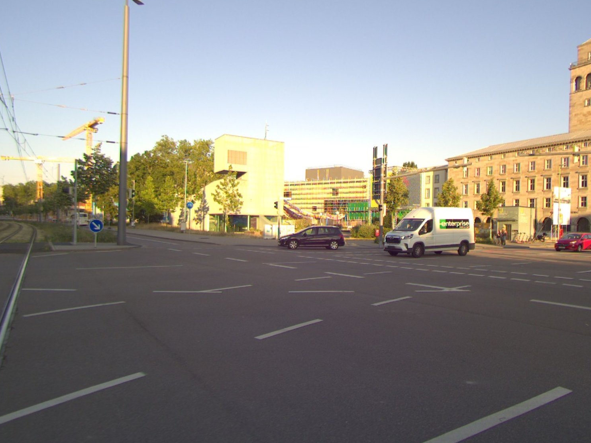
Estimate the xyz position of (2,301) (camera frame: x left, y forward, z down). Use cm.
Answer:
(515, 713, 135)

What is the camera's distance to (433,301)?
7.82m

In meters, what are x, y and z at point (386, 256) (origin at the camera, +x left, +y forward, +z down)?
(-4.78, 20.32, 1.75)

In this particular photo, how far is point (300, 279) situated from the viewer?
35.3 feet

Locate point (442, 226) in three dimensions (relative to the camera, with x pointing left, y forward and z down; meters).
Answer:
(-8.26, 21.62, 0.26)

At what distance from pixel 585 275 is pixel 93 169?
27923 mm

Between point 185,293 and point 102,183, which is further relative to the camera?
point 102,183

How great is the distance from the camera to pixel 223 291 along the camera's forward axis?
8.55 m

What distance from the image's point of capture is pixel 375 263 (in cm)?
1589

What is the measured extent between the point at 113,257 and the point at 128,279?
5.85 metres

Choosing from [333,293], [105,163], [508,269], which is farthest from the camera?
[105,163]

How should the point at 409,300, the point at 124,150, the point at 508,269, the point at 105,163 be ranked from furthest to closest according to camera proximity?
1. the point at 105,163
2. the point at 124,150
3. the point at 508,269
4. the point at 409,300

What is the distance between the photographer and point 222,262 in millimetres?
14782

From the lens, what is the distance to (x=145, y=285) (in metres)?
9.11

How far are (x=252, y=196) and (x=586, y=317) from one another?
53094mm

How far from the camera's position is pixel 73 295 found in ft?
25.3

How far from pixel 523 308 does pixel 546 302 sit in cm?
103

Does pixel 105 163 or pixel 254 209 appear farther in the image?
pixel 254 209

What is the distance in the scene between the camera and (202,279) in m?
10.2

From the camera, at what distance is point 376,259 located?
18227 millimetres

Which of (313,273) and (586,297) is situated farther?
(313,273)

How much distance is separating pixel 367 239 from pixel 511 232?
2030 cm

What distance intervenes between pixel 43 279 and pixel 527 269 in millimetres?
15455
